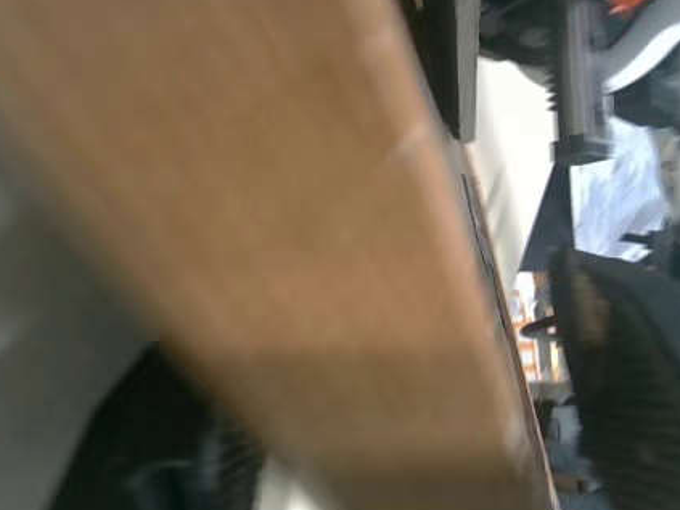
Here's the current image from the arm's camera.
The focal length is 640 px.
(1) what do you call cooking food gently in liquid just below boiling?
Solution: simmering
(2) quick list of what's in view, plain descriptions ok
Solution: brown board-like piece, dark gripper-like parts, pale surfaces, cluttered background
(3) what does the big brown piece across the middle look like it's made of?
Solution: wood or cardboard
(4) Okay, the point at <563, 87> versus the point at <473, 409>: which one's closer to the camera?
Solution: The point at <473, 409> is nearer the lens.
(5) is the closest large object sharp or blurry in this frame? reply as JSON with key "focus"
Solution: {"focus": "blurry"}
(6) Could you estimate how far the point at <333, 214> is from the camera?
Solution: 0.053 m or so.
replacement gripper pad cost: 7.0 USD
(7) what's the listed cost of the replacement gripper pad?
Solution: 7.0 USD
